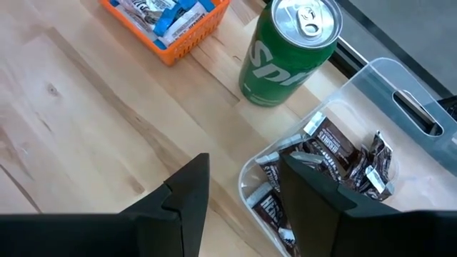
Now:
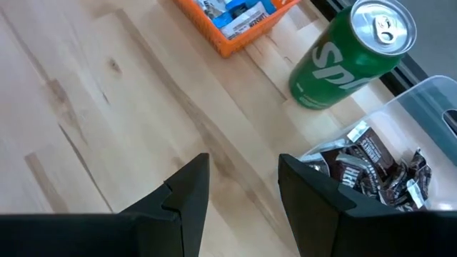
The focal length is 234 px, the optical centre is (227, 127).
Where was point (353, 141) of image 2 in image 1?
[310, 134]
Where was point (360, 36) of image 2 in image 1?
[283, 32]
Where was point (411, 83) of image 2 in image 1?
[361, 64]
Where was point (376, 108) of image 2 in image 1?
[331, 95]
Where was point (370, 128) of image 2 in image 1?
[326, 118]
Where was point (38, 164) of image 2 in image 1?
out of view
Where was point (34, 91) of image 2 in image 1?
out of view
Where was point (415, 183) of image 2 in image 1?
[373, 169]
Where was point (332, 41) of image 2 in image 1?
[260, 39]
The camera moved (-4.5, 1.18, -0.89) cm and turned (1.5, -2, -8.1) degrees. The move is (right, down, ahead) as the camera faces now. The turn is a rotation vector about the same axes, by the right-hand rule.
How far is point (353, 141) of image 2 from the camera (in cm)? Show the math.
Same point in image 1: (310, 134)
Lens distortion: small
Corrected for the turn = (310, 134) rotated by (-1.5, 2, 8.1) degrees = (317, 153)
Parallax in x = 317 - 353 = -36 px
Pixels from centre = 317 - 227 = 90 px
Depth = (focal length * move right - pixels from centre * move ahead) / parallax = (234 * (-4.5) - 90 * (-0.89)) / (-36) = (-1053 - (-80.1)) / (-36) = -972.9 / (-36) = 27.0 cm
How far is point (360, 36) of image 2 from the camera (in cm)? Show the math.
Same point in image 1: (283, 32)
Lens distortion: small
Corrected for the turn = (283, 32) rotated by (-1.5, 2, 8.1) degrees = (304, 48)
Parallax in x = 304 - 360 = -56 px
Pixels from centre = 304 - 227 = 77 px
Depth = (focal length * move right - pixels from centre * move ahead) / parallax = (234 * (-4.5) - 77 * (-0.89)) / (-56) = (-1053 - (-68.53)) / (-56) = -984.47 / (-56) = 17.6 cm
